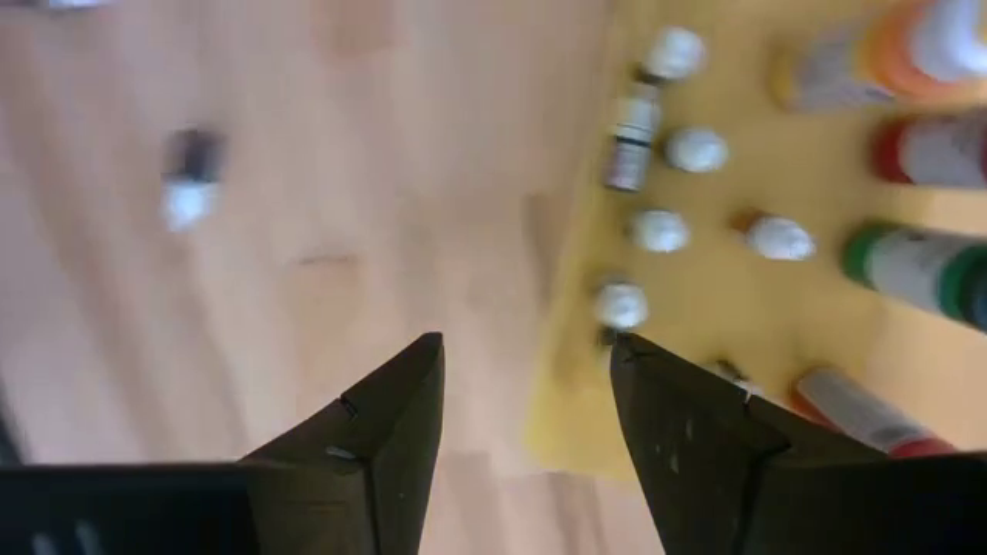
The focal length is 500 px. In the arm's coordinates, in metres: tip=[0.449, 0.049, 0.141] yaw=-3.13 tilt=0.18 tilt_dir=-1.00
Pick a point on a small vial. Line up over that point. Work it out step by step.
Small vial: at (697, 153)
Spot straight below the gripper: (539, 249)
Error right in the picture ≈ 0.063 m
Error up in the picture ≈ 0.046 m
Picture right, in the arm's axes = (cos(yaw), sin(yaw)) = (cos(-3.13), sin(-3.13)) = (-1.000, -0.012)
Picture up, in the arm's axes = (-sin(yaw), cos(yaw)) = (0.012, -1.000)
Move = error right · picture right + error up · picture up = 0.063 · (-1.000, -0.012) + 0.046 · (0.012, -1.000) = (-0.062, -0.047) m
New position = tip + move = (0.449, 0.049) + (-0.062, -0.047) = (0.387, 0.002) m
Distance to move = √((-0.062)² + (-0.047)²) = 0.078 m
Lined up to begin with (within 0.02 m)? 0.078 ≥ 0.02, so no
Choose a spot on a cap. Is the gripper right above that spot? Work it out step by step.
Cap: at (676, 56)
Spot straight below the gripper: (539, 249)
Error right in the picture ≈ 0.051 m
Error up in the picture ≈ 0.083 m
Picture right, in the arm's axes = (cos(yaw), sin(yaw)) = (cos(-3.13), sin(-3.13)) = (-1.000, -0.012)
Picture up, in the arm's axes = (-sin(yaw), cos(yaw)) = (0.012, -1.000)
Move = error right · picture right + error up · picture up = 0.051 · (-1.000, -0.012) + 0.083 · (0.012, -1.000) = (-0.050, -0.084) m
New position = tip + move = (0.449, 0.049) + (-0.050, -0.084) = (0.399, -0.035) m
Distance to move = √((-0.050)² + (-0.084)²) = 0.098 m
Lined up (within 0.02 m)? 0.098 ≥ 0.02, so no
